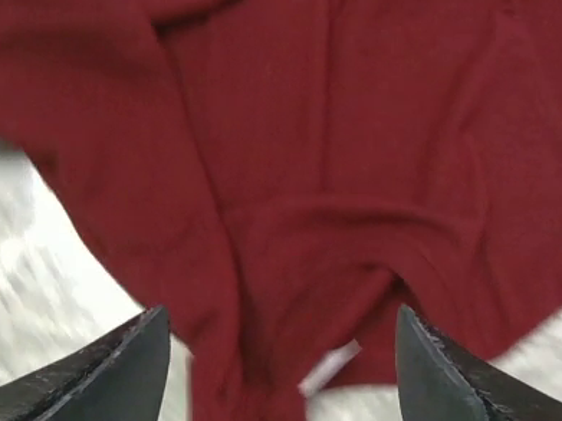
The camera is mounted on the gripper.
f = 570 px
**Question:** Give the depth of the point at (552, 155) relative to the camera. Roughly is fine.
**Answer:** 37 centimeters.

**Question:** Give the depth of the point at (453, 186) relative to the camera. Roughly is fine.
**Answer:** 36 centimeters.

**Question:** Give the depth of the point at (105, 104) relative to the camera. Roughly is fine.
**Answer:** 36 centimeters.

**Question:** Give the depth of the point at (508, 76) relative to the camera. Roughly is fine.
**Answer:** 38 centimeters.

**Question:** Give the depth of the point at (236, 161) relative to the camera. Roughly is fine.
**Answer:** 37 centimeters.

**Question:** Give the depth of the point at (216, 250) relative to the camera. Roughly is fine.
**Answer:** 34 centimeters.

**Question:** What distance is there between the point at (55, 237) and the point at (453, 186)? Roughly is fine.
**Answer:** 26 centimeters.

**Question:** I want to know how far the point at (55, 237) is from the camera. Roughly is fine.
**Answer:** 37 centimeters.

